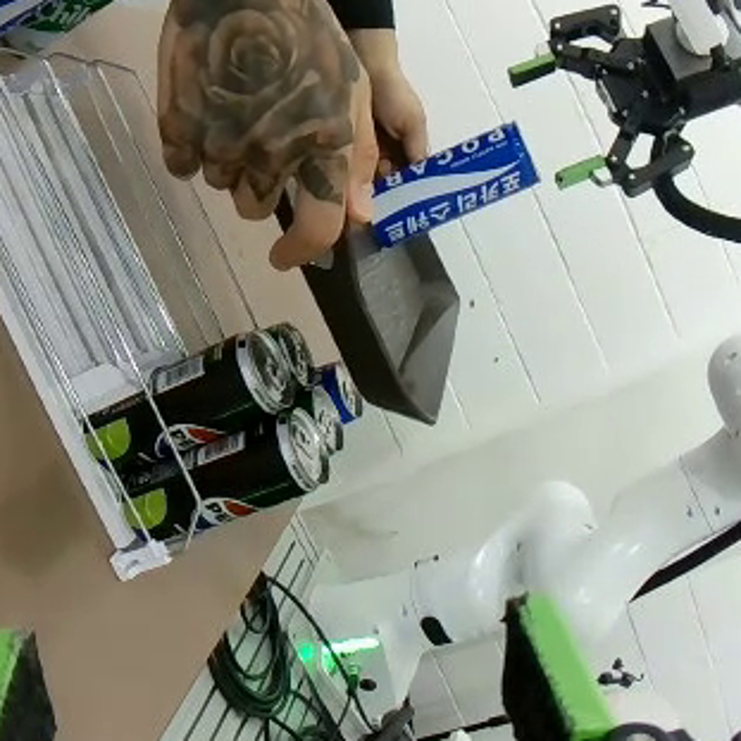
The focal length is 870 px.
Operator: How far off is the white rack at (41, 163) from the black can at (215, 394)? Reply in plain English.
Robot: approx 26.0 cm
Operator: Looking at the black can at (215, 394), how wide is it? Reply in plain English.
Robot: Around 5.4 cm across.
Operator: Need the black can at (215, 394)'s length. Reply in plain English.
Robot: I'd guess 14.5 cm.
